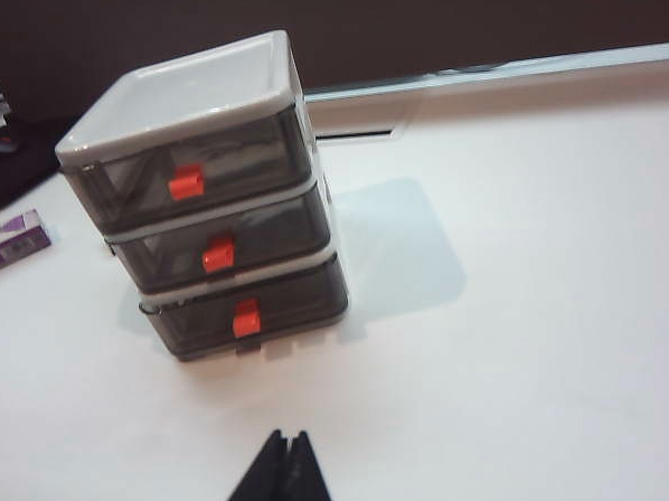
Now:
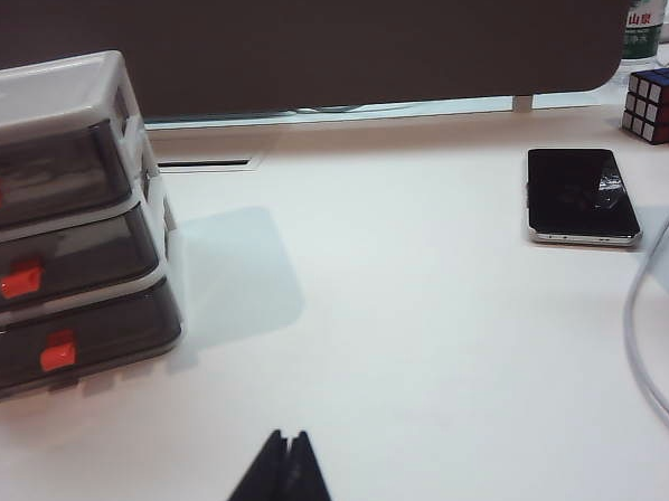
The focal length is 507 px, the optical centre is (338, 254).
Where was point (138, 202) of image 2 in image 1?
[315, 182]
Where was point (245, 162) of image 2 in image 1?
[388, 132]
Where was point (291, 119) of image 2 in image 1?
[431, 82]
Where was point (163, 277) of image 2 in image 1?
[334, 253]
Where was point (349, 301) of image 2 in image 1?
[516, 278]
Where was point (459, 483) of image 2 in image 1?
[662, 478]
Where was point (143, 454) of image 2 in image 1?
[328, 419]
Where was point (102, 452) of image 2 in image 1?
[290, 413]
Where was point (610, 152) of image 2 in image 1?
out of view
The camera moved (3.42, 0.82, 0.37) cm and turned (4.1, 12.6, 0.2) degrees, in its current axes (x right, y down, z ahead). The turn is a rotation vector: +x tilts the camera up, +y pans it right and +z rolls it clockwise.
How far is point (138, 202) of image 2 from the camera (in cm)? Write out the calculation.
Match in image 1: (315, 182)
Lens distortion: small
With the camera's turn undone = (315, 182) rotated by (-4.1, -12.6, -0.2) degrees = (201, 217)
Parallax in x = 201 - 138 = 63 px
Pixels from centre = 201 - 338 = -137 px
Depth = (focal length * move right - pixels from centre * move ahead) / parallax = (507 * 3.42 - (-137) * 0.37) / 63 = (1733.94 - (-50.69)) / 63 = 1784.63 / 63 = 28.3 cm
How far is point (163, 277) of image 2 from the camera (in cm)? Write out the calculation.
Match in image 1: (334, 253)
Lens distortion: small
With the camera's turn undone = (334, 253) rotated by (-4.1, -12.6, -0.2) degrees = (220, 290)
Parallax in x = 220 - 163 = 57 px
Pixels from centre = 220 - 338 = -118 px
Depth = (focal length * move right - pixels from centre * move ahead) / parallax = (507 * 3.42 - (-118) * 0.37) / 57 = (1733.94 - (-43.66)) / 57 = 1777.6 / 57 = 31.2 cm
